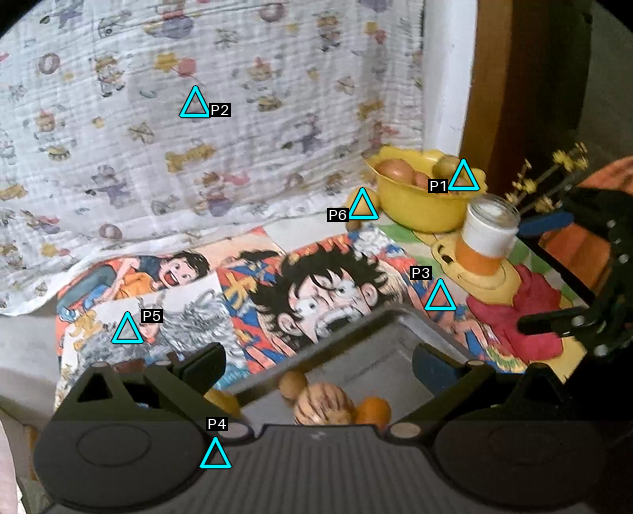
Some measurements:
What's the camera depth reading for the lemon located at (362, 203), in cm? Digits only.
48.5
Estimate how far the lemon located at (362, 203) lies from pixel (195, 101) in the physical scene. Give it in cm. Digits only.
31.4
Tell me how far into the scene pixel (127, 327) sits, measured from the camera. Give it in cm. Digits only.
32.0
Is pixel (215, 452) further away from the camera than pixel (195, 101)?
nope
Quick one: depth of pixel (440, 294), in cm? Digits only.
35.9
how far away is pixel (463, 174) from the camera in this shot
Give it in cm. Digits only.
47.6
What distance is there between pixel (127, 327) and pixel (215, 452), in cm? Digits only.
35.5
